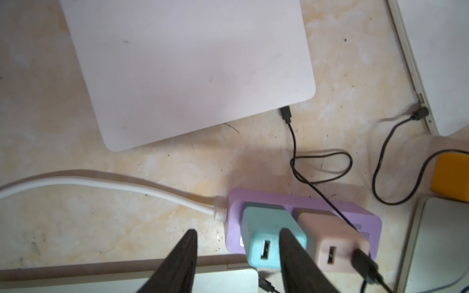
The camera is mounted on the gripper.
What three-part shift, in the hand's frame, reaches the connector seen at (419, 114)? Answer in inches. right: 8.1 / up: 1.3 / forward: 4.6
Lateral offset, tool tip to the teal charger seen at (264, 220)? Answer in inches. right: 0.8
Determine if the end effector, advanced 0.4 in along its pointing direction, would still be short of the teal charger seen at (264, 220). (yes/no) Yes.
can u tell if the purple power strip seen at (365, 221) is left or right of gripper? right
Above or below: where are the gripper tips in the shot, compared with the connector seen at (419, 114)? Below.
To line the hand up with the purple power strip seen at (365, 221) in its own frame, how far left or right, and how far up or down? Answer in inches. right: 5.0 / down: 1.9
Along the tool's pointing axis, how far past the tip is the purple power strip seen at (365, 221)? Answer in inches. 2.0
